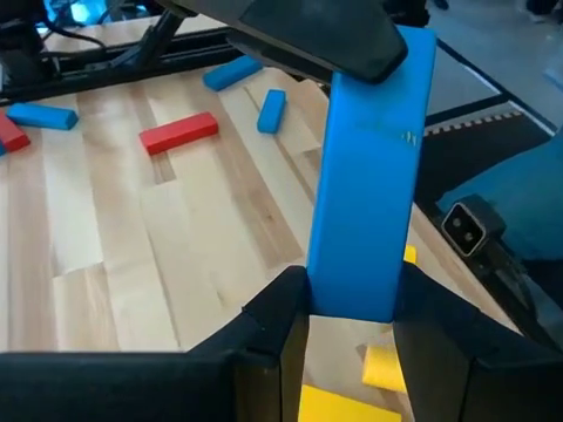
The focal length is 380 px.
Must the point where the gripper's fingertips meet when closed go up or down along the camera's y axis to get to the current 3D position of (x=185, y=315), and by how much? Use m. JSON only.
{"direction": "down", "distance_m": 0.071}

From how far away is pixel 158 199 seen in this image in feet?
1.375

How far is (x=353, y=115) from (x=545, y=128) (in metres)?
2.039

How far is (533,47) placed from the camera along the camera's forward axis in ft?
7.047

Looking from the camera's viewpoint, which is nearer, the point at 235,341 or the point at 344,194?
the point at 235,341

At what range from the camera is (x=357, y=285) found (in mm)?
95

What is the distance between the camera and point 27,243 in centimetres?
38.6

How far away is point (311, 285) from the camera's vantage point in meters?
0.094

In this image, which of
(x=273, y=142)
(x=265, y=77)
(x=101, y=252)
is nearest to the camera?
(x=101, y=252)

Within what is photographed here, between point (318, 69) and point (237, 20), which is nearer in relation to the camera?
point (237, 20)

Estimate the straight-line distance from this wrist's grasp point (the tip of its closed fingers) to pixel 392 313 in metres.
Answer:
0.017

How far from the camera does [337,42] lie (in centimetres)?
8.8

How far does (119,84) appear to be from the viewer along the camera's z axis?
0.551m

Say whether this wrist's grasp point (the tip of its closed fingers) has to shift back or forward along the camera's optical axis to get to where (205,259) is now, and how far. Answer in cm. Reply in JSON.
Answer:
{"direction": "forward", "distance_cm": 26.3}

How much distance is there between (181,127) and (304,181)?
0.549ft

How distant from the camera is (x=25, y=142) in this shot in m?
0.470

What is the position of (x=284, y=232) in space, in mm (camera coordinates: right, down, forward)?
(4, 22, 390)

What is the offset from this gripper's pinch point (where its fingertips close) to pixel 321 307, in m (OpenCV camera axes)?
(-0.010, 0.005, -0.012)

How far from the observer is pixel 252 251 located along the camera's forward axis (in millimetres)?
377

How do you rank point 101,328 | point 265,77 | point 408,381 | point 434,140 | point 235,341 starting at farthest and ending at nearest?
1. point 434,140
2. point 265,77
3. point 101,328
4. point 408,381
5. point 235,341

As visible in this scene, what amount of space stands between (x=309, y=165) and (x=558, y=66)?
0.643 meters

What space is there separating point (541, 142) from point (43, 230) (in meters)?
1.897

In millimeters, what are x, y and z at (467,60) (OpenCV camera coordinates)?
(1046, -849, 2049)

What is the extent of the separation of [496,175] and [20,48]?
796 mm

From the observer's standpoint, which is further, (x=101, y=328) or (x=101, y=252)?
(x=101, y=252)

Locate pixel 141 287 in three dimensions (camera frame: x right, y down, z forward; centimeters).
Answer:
(-12.6, 6.9, 35.4)

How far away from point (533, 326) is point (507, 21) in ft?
8.984
